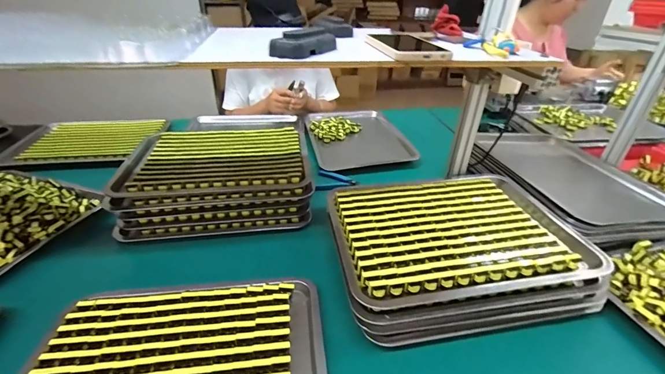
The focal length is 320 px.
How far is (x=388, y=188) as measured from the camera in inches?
24.89

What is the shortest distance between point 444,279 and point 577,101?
1219 mm

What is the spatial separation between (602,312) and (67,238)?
94.4 centimetres

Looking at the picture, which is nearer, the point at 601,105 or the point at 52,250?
the point at 52,250

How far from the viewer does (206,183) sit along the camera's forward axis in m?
0.604

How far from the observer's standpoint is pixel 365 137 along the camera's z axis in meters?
1.090

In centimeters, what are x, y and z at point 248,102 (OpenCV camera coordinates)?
(-33.2, -33.4, 127.9)

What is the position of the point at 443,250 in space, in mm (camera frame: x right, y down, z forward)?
(169, 96, 489)

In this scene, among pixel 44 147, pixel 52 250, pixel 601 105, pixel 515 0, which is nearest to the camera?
pixel 515 0

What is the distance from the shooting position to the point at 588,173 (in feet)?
2.525

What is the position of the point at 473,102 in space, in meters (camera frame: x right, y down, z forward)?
(0.272, -0.162, 0.620)

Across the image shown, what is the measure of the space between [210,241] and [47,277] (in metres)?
0.270

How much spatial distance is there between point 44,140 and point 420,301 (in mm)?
1066

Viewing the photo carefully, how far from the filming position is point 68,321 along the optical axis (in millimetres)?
456

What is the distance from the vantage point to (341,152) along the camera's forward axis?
3.424ft

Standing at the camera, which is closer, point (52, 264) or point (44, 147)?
point (52, 264)

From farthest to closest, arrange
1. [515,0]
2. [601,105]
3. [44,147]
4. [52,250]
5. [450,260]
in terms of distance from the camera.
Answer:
[601,105] → [44,147] → [52,250] → [515,0] → [450,260]

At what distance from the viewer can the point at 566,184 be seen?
0.765 meters

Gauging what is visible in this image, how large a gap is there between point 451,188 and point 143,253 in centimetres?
61.7

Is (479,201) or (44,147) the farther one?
(44,147)

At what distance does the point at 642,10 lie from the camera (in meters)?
0.750

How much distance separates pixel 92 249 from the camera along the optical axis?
62.1 cm

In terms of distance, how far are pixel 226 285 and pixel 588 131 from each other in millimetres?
1217
